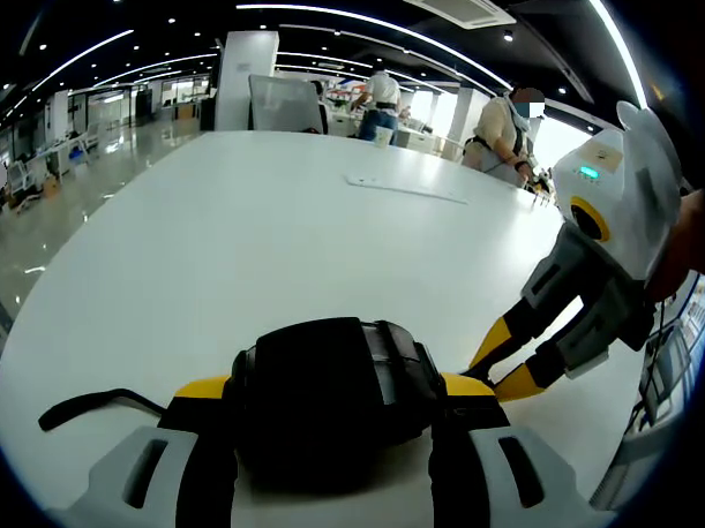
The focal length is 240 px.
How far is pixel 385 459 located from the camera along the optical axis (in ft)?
0.364

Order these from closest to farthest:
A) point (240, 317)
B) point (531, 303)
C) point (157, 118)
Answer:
point (531, 303) < point (240, 317) < point (157, 118)

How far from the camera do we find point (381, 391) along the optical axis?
0.214ft

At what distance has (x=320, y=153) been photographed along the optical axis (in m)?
0.645

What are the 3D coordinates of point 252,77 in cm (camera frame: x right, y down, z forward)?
(-40.8, -78.9, 74.6)

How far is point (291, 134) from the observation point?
88.3cm

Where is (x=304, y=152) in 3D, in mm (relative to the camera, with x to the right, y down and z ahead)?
(-132, -312, 627)

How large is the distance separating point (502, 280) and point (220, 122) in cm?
432.9

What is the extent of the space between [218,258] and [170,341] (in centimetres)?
10.3

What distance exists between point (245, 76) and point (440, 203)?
163.62 inches

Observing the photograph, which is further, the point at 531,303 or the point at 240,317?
the point at 240,317

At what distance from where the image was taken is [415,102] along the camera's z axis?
5134 mm

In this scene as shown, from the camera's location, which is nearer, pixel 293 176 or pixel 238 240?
pixel 238 240

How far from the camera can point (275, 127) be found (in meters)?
0.940

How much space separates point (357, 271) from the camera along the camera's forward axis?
9.82 inches

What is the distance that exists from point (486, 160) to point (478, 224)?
3.503 feet

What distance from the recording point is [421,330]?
20.3cm
